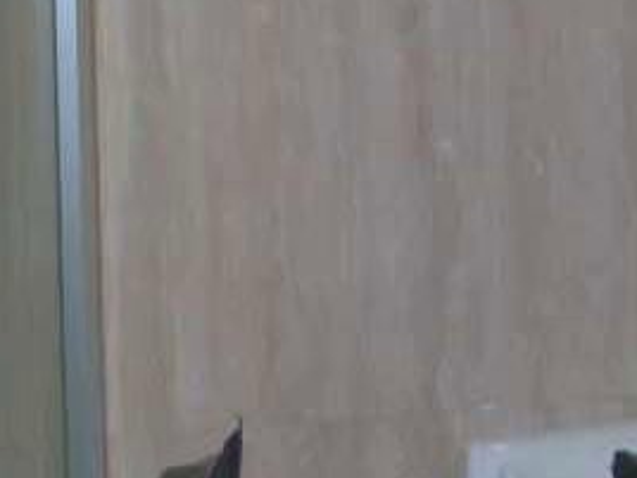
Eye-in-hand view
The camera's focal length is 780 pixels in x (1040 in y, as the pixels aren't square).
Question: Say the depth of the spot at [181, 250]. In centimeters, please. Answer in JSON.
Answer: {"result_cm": 78.1}

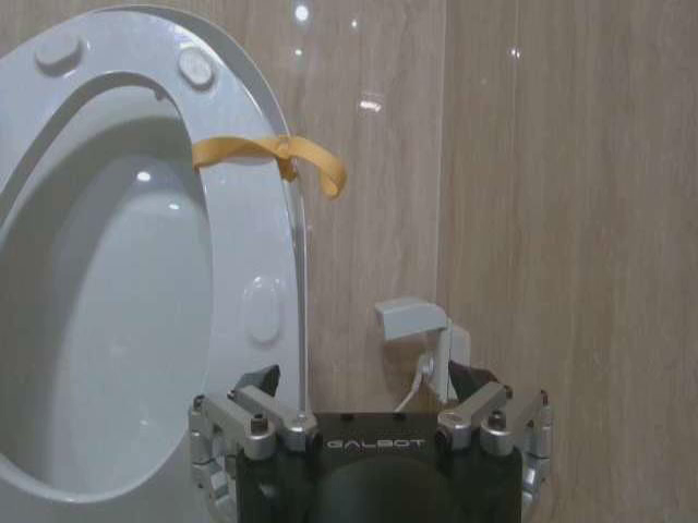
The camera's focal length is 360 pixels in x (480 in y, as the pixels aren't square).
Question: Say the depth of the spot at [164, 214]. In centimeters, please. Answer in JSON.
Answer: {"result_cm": 39.5}

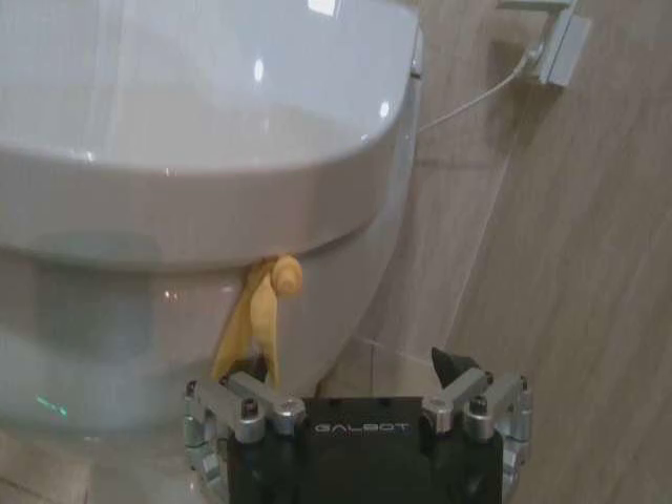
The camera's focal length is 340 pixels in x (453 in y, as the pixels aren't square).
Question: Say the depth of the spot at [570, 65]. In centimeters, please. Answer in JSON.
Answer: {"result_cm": 60.2}

